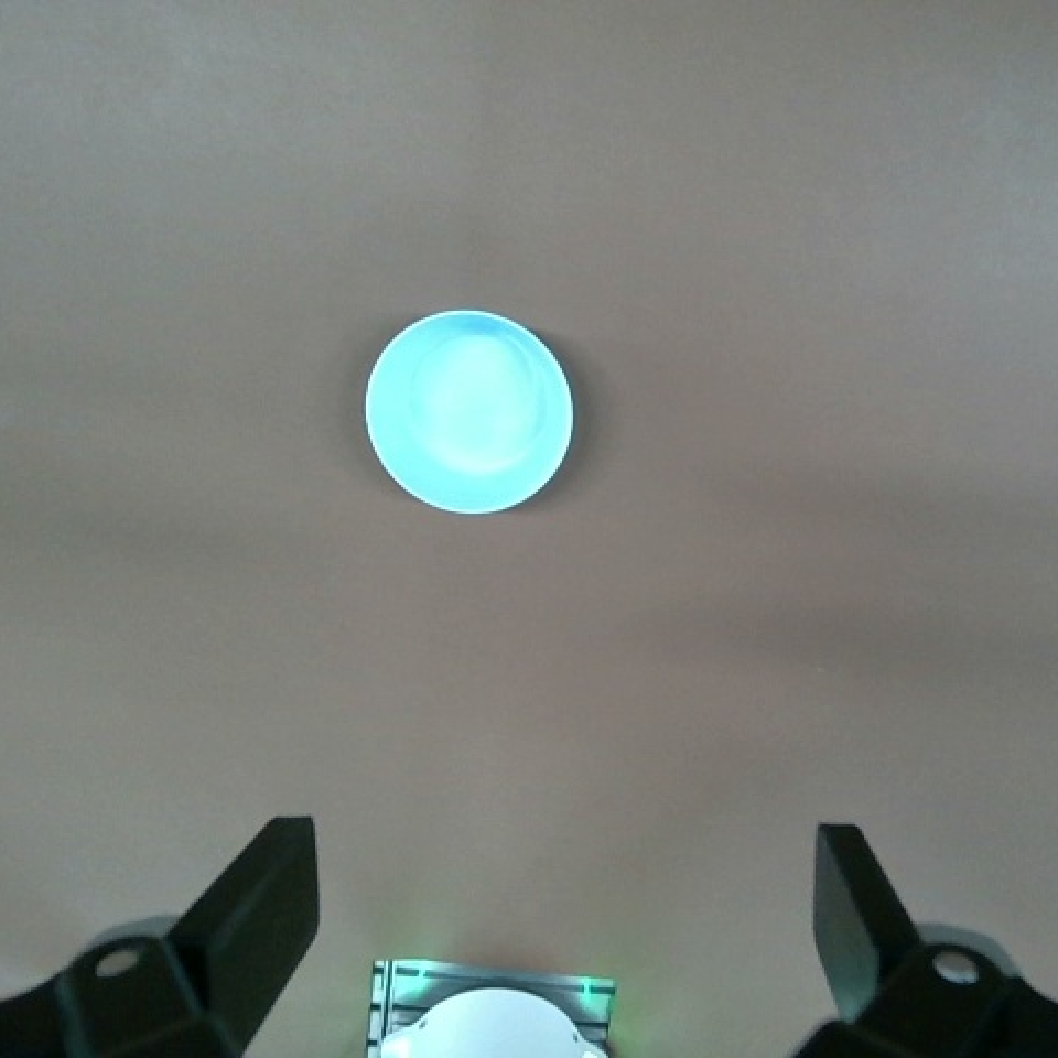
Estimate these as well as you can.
Would the blue bowl go between two walls 20cm apart? Return a boolean.
True

